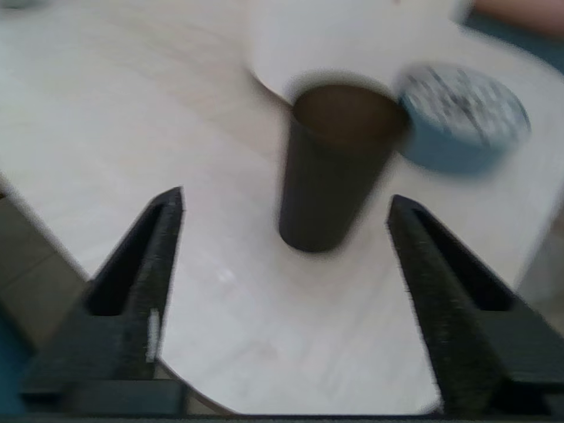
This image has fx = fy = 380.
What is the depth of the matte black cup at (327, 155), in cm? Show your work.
Physical size: about 13.2 cm
Endpoints: (279, 233), (370, 89)
Size in the image = sqrt((370 - 279)^2 + (233 - 89)^2) = 170 px
Distance = focal length * physical size / size in the image = 380 * 13.2 / 170 = 29.5 cm
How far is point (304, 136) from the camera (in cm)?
24.0
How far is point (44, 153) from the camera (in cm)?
37.8
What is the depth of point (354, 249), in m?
0.331
